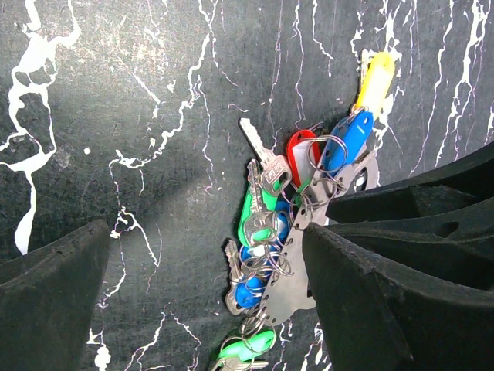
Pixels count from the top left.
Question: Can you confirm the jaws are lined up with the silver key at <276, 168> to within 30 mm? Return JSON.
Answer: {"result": false}

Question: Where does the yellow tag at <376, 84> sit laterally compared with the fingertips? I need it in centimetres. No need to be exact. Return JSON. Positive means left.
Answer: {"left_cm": -11}

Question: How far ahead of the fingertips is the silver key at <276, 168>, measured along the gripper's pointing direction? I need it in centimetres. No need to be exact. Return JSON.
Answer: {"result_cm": 6}

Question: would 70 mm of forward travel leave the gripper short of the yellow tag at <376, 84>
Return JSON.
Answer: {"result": true}

